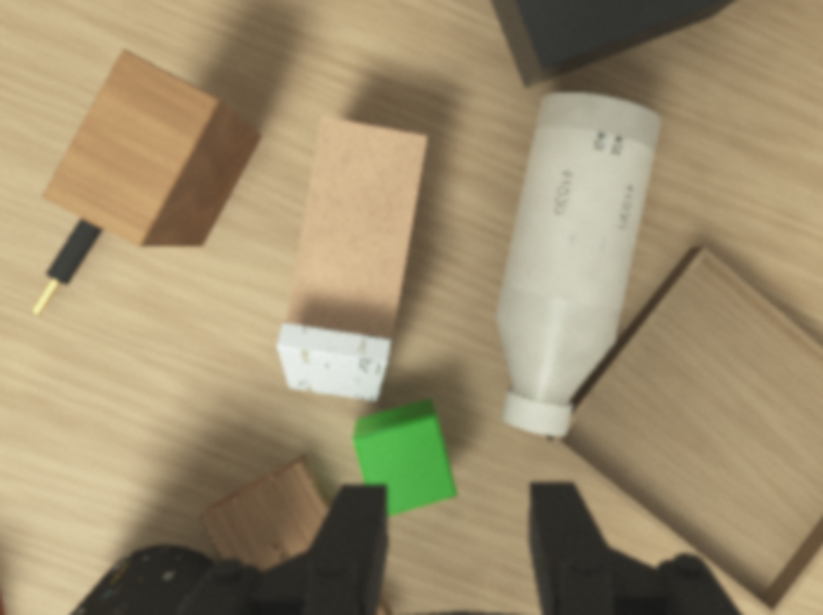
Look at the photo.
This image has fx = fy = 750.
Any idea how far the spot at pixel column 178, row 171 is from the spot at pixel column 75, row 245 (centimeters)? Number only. 10.6
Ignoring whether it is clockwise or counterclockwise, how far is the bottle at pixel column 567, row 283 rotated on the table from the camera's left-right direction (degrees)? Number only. 78
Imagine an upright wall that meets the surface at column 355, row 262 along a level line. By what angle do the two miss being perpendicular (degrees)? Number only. 0
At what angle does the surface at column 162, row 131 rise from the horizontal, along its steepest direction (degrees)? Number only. 0
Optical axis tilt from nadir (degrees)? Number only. 5
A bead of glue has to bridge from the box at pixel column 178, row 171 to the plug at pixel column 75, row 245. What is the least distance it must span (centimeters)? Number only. 0.6
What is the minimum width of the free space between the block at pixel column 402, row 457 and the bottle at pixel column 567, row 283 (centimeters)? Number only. 2.8
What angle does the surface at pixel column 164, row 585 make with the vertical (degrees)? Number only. 0
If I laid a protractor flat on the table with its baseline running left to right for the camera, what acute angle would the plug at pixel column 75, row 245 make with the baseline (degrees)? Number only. 59
